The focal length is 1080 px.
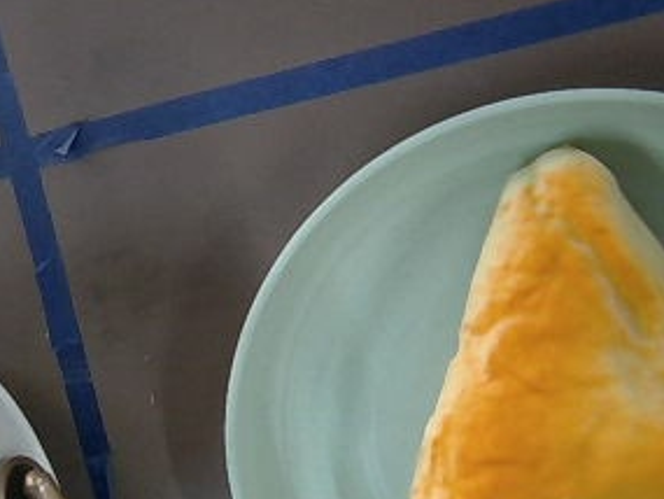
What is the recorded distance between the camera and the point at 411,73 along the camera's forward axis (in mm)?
321

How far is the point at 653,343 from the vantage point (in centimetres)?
28.4

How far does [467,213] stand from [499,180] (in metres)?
0.013

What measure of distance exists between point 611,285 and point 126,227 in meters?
0.147

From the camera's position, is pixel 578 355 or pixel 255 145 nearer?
pixel 578 355

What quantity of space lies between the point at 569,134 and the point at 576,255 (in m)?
0.038

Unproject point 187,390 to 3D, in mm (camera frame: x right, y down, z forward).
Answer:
(-47, 45, 344)

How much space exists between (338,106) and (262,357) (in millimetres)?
78

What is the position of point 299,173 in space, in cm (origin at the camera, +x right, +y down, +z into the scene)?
(-1.0, -2.3, 32.9)

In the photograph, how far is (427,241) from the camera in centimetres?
32.0

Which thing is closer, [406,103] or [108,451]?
[406,103]

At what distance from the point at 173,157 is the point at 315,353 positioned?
7.4 centimetres

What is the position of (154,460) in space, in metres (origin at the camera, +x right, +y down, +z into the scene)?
(-0.058, 0.070, 0.349)

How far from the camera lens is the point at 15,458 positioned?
0.314 m

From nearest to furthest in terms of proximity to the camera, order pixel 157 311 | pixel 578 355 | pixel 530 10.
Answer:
pixel 578 355 → pixel 530 10 → pixel 157 311

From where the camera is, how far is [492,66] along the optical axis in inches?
12.52

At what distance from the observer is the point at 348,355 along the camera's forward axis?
1.079ft

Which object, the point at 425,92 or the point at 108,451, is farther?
the point at 108,451

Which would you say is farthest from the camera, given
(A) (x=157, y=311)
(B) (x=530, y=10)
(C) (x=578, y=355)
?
(A) (x=157, y=311)

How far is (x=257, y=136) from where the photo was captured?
329mm

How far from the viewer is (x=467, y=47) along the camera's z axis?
0.318 meters

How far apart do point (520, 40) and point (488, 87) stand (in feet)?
0.050

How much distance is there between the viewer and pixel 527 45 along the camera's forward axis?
0.316 metres
